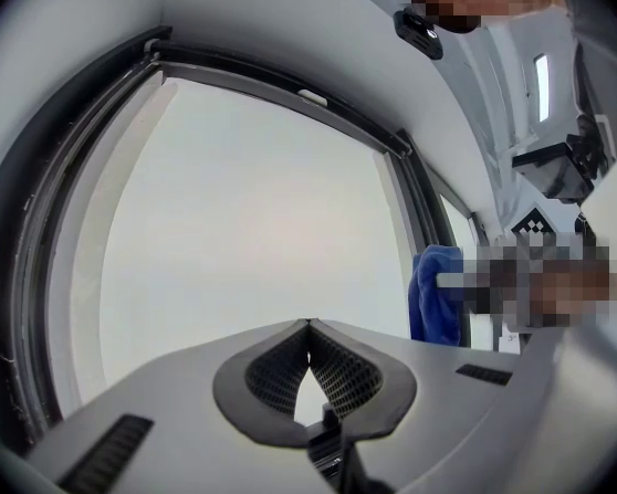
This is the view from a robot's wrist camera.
[request] Tell me the distance from the viewpoint to point [337, 228]. Answer in meters.
[reply] Approximately 0.375 m.
[request] Tell me which of point [434, 161] and point [351, 140] is more distant from the lens.
[reply] Point [434, 161].
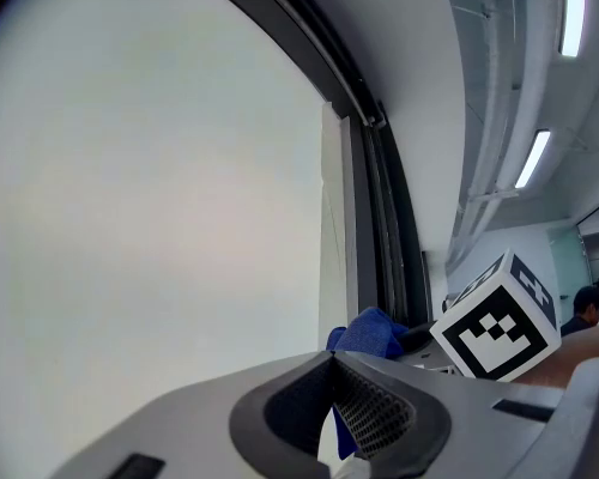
[request] Tell me the distance from the viewpoint to point [298, 131]. Answer in meters.
[reply] Approximately 0.277 m.
[request] Tell me which of point [448, 304] and point [322, 238] is more distant from the lens.
[reply] Point [322, 238].
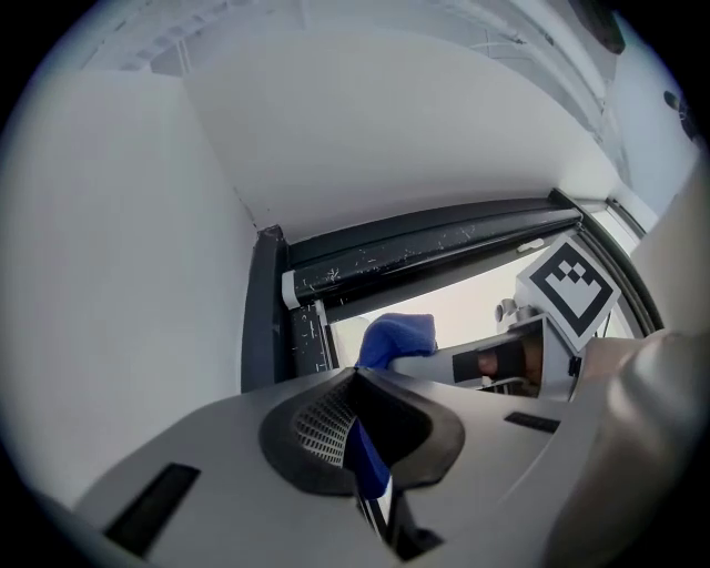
[request] Tell me the distance from the viewpoint to point [237, 388]. Answer in meters.
[reply] Approximately 0.120 m.
[request] Tell me which of point [305, 328] and point [396, 401] is more distant from the lens.
[reply] Point [305, 328].
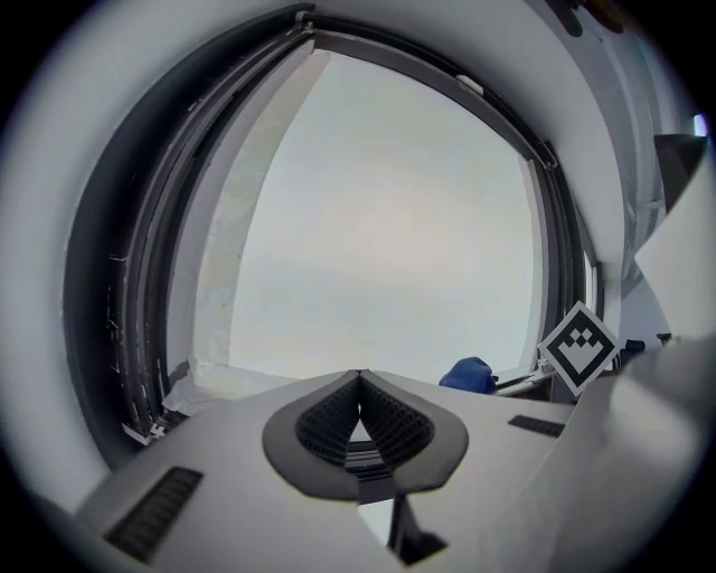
[request] Tell me the distance from the viewpoint to point [344, 249]. Answer in meters.
[reply] Approximately 0.226 m.
